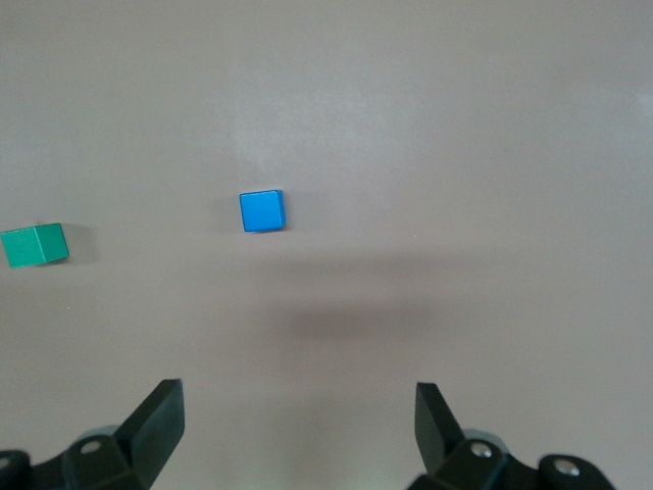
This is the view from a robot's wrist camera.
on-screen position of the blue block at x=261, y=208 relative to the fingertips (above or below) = above
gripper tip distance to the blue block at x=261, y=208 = 37.1 cm
